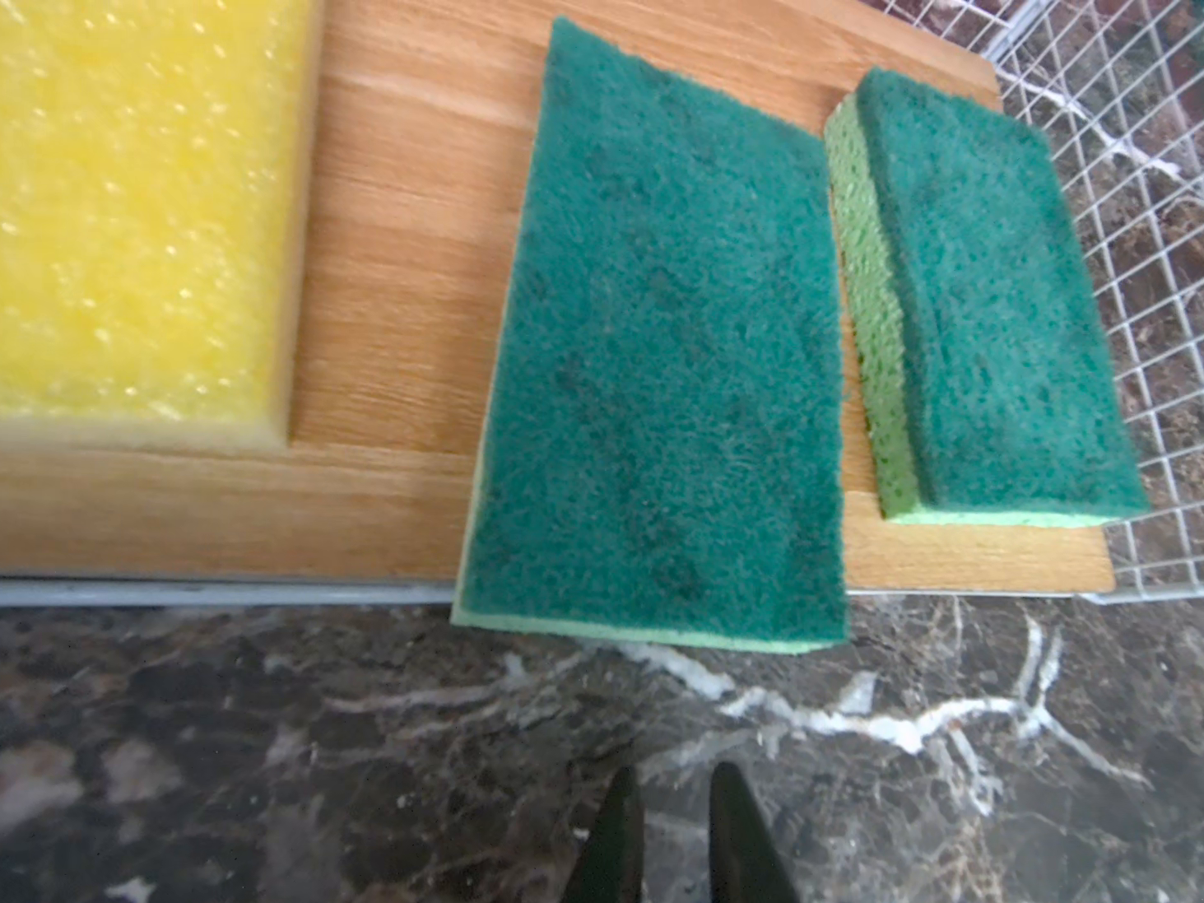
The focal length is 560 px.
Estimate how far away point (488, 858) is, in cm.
10.3
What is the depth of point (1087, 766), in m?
0.159
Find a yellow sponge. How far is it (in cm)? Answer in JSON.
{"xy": [103, 128], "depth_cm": 8.2}
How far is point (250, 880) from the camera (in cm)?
9.1
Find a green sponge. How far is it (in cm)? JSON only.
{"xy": [657, 485], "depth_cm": 9.8}
